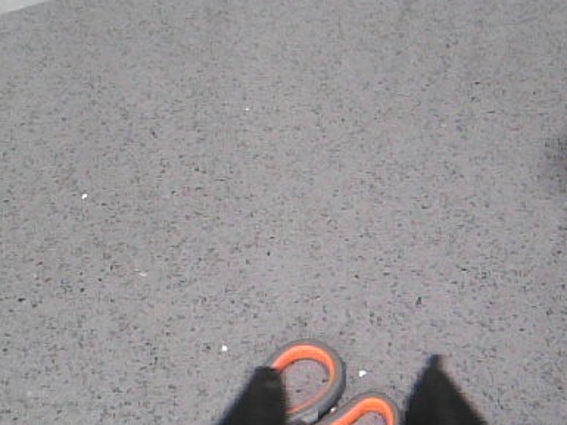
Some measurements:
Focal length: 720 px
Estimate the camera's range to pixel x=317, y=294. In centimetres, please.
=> around 39.3 cm
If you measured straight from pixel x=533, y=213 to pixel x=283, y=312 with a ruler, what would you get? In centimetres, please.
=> around 16.3 cm
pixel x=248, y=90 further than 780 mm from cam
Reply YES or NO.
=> NO
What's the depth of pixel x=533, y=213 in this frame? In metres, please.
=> around 0.424 m
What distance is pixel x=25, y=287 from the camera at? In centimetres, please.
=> around 40.2 cm
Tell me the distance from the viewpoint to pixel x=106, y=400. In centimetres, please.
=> around 35.8 cm
